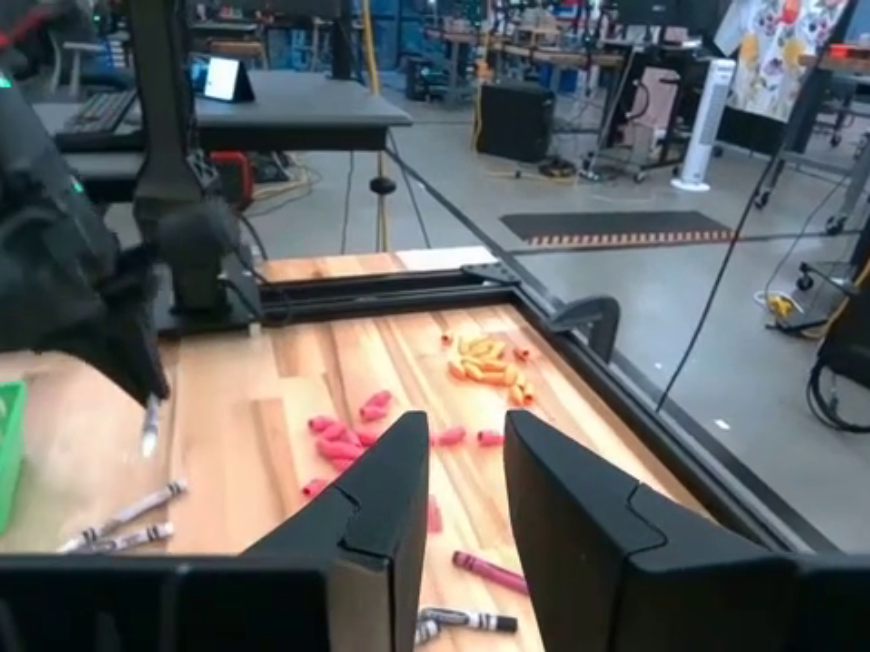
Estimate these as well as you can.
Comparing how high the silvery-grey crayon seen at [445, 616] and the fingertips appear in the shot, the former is lower.
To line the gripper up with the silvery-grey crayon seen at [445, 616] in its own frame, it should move 0.3 in right and 9.0 in down.
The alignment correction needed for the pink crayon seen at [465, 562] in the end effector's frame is 0.9 in right and 8.8 in down.
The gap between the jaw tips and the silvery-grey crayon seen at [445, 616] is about 11.3 in.
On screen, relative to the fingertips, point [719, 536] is lower.
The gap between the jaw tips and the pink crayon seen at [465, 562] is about 12.2 in.
